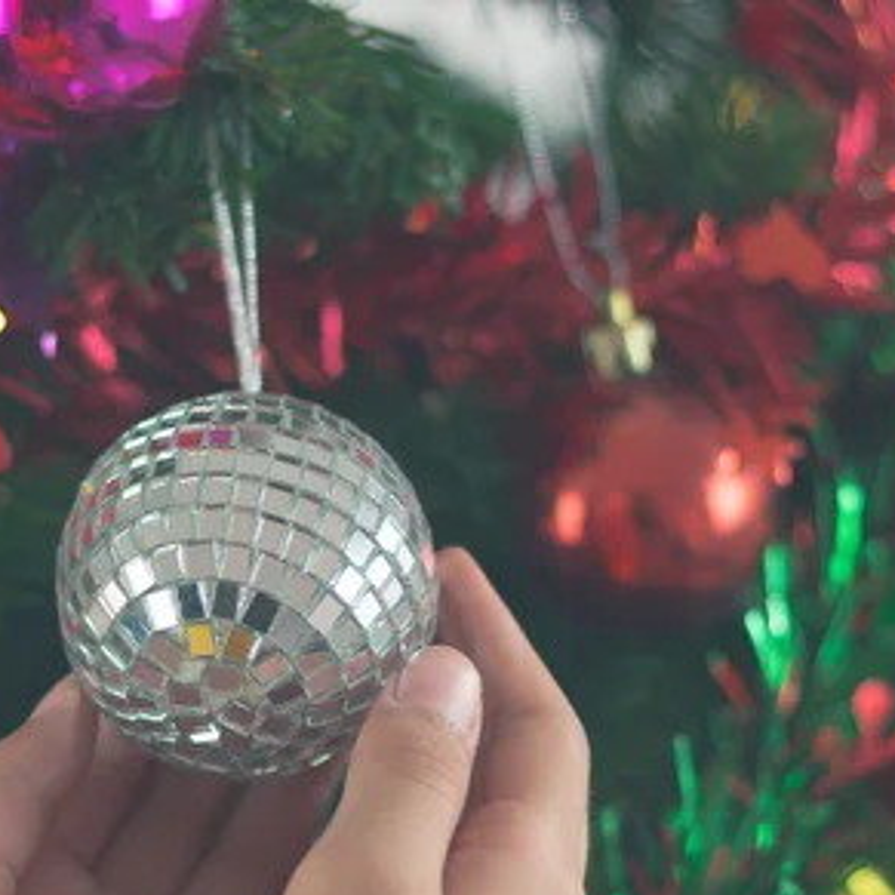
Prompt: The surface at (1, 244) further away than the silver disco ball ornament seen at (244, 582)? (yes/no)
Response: Yes.

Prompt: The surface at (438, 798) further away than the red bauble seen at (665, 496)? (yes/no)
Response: No.

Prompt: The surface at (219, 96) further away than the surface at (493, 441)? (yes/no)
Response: No.

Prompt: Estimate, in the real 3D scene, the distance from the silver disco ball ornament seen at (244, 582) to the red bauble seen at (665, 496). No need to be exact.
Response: About 4 inches.

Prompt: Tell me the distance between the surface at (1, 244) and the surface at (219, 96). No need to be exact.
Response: About 2 inches.

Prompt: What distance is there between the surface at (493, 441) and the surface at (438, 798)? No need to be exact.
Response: About 4 inches.

